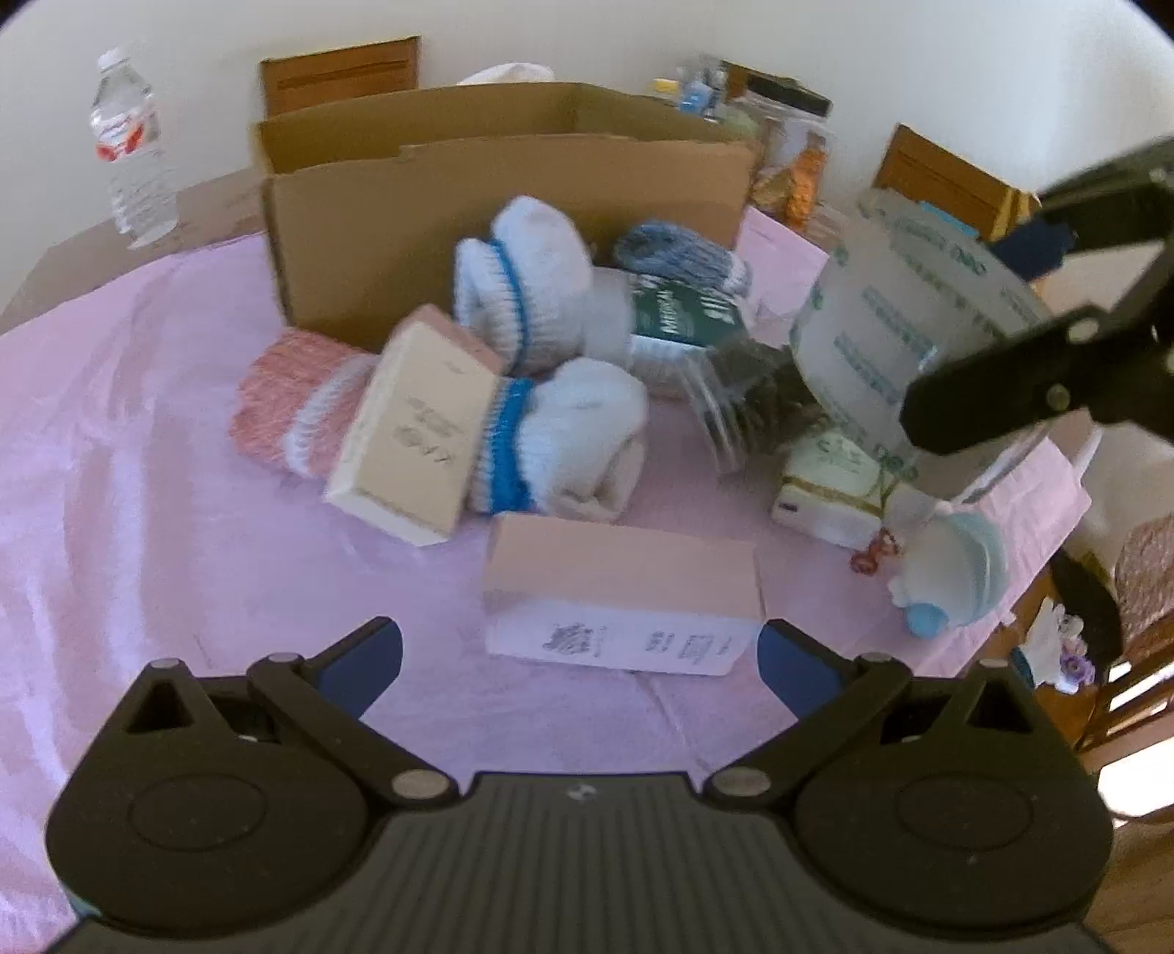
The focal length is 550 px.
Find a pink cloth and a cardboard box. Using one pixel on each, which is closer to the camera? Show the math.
Pink cloth: at (148, 541), depth ≈ 17.2 cm
Cardboard box: at (588, 594), depth ≈ 14.3 cm
Compare the depths: 14.3 < 17.2
Answer: cardboard box
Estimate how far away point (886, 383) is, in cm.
10.5
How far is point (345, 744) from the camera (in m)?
0.064
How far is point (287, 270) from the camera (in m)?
0.202
